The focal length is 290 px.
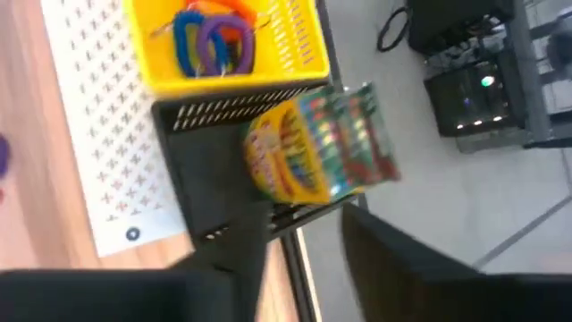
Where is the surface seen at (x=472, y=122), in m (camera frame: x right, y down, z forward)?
(1.359, -0.284, 2.062)

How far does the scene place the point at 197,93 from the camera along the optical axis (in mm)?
200

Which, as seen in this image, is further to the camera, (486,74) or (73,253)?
(486,74)

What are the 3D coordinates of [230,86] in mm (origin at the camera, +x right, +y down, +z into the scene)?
(-38, -54, 206)

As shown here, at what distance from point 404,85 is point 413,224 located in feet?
3.152

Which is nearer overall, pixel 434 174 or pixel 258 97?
pixel 258 97

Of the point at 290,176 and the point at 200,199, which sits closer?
the point at 290,176

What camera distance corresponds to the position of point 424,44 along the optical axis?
208.3 cm

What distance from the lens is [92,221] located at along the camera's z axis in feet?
0.653

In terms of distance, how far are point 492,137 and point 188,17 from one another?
2494 millimetres

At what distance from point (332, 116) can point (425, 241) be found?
6.689 ft

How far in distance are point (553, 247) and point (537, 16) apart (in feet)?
7.991

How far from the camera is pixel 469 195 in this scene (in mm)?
2295

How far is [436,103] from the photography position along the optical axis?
7.191ft

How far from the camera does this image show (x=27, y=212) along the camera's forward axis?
284mm

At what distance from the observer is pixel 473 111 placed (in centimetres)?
203.8

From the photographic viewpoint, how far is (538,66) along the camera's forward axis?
1.856 meters
